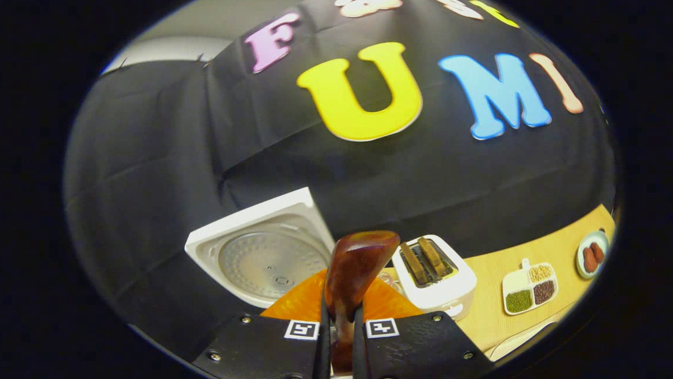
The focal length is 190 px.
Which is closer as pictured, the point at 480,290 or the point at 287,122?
the point at 480,290

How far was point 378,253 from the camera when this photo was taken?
0.223 ft

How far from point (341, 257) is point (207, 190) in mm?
764

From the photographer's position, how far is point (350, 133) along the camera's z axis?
18.91 inches

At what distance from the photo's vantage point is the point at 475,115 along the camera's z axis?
36.9cm

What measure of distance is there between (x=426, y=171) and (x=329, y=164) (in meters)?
0.271

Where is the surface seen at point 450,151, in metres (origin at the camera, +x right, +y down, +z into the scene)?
(0.301, -0.115, 0.424)

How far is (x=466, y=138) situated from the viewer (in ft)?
1.308

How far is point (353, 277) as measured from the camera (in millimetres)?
71

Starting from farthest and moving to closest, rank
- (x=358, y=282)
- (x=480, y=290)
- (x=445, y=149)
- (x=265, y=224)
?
(x=445, y=149), (x=480, y=290), (x=265, y=224), (x=358, y=282)

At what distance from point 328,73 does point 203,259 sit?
1.876 feet

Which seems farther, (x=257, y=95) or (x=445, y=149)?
(x=257, y=95)

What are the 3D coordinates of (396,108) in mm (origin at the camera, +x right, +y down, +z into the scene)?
(153, -236, 424)

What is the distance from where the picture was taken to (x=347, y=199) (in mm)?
543

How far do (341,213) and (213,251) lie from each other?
39.5cm

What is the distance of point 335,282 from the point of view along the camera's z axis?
75mm

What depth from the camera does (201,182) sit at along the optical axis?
24.49 inches

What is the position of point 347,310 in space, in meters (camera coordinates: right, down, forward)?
(0.006, 0.074, 0.082)

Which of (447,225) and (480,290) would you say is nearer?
(480,290)

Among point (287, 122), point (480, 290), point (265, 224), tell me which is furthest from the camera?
point (287, 122)

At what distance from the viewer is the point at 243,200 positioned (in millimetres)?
645

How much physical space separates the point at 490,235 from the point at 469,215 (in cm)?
12.6

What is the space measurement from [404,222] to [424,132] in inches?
11.43
